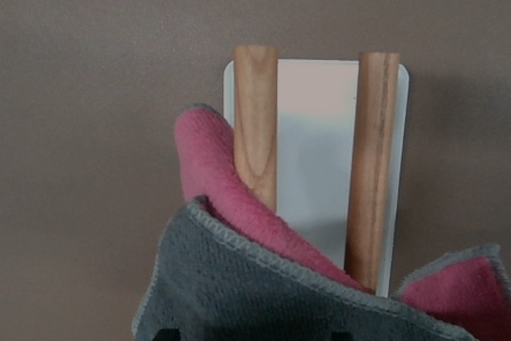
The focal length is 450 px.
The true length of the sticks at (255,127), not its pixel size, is 47 millimeters.
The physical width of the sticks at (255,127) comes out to 14 millimeters.
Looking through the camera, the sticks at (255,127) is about 144 millimeters away.
